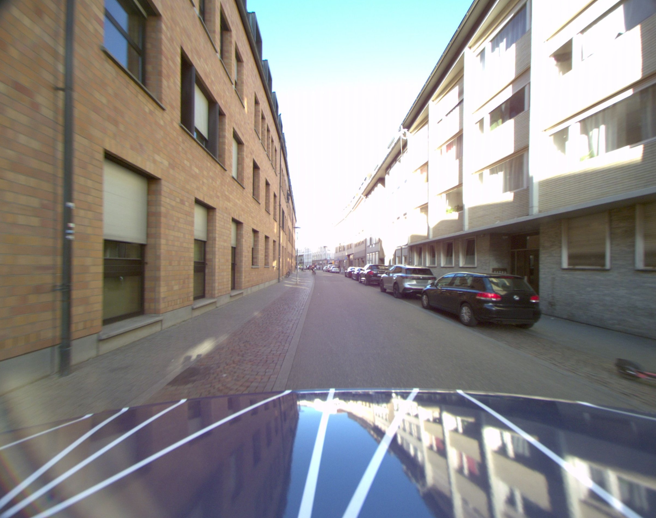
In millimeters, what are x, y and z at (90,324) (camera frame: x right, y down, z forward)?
(-3884, 1072, 4107)

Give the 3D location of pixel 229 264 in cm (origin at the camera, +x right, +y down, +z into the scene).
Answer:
(-398, 22, 1004)

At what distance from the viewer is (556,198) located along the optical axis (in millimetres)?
7146

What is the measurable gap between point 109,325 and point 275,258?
623 inches

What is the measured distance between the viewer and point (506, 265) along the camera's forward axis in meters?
10.6

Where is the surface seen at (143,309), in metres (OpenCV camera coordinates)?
(-4.21, 1.15, 5.70)

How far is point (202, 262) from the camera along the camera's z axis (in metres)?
8.61

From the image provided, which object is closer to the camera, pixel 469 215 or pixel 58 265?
pixel 58 265

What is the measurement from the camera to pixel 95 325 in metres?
4.18

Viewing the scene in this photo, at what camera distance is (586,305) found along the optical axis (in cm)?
669

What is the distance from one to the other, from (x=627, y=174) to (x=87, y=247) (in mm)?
11065

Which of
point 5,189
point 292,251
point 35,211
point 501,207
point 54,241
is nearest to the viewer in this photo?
point 5,189

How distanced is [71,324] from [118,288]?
1.76 meters

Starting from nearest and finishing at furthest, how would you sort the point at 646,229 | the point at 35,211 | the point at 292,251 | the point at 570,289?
the point at 35,211, the point at 646,229, the point at 570,289, the point at 292,251

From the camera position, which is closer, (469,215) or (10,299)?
(10,299)

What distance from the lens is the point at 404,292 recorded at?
11069mm

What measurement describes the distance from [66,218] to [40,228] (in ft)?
0.99

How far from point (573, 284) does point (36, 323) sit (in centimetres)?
1167

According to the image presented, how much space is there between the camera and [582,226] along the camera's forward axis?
6.98m

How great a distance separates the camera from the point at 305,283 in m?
21.5

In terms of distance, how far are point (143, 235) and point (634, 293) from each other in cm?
1144

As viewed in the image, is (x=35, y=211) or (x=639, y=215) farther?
(x=639, y=215)

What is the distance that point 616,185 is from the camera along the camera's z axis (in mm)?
5788
